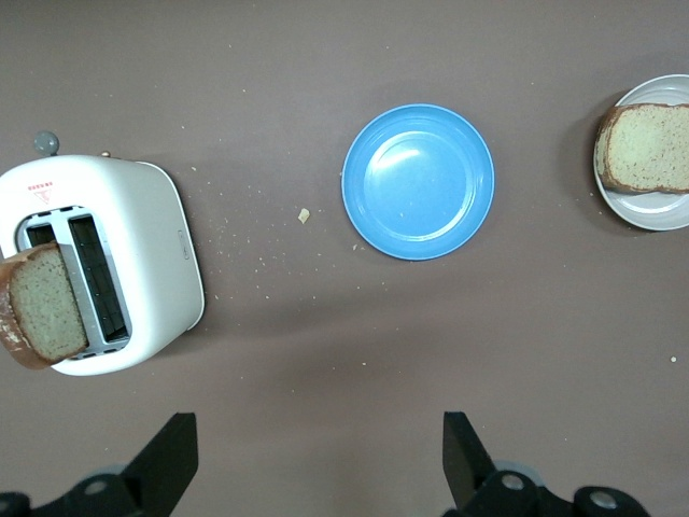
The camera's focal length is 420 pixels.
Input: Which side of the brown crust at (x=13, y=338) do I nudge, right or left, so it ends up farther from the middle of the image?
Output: right
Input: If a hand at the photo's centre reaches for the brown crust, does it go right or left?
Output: left
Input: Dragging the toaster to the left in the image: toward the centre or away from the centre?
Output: away from the centre
